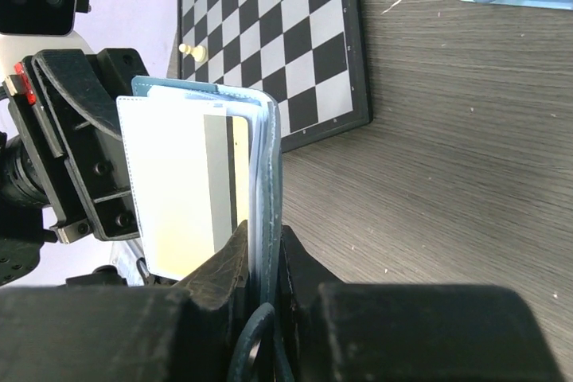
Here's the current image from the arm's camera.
The TCP must translate sideways to align with the pale whitish card, by 3.3 cm left.
The gripper's remaining advance to be level with the pale whitish card is 2.2 cm.
